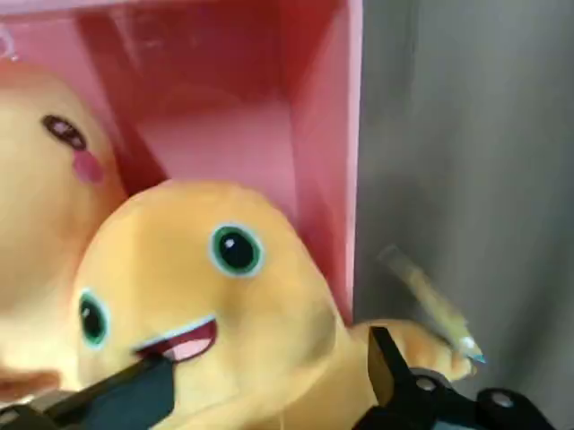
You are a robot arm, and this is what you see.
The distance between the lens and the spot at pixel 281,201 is 10 inches.
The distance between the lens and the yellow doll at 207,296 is 5 inches.
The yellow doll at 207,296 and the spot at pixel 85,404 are 2 inches apart.
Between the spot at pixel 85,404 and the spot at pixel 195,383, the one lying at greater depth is the spot at pixel 195,383.
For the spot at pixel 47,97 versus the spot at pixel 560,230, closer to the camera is the spot at pixel 47,97.
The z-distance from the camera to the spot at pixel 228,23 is 8 inches.
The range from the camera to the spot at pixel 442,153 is 10 inches.
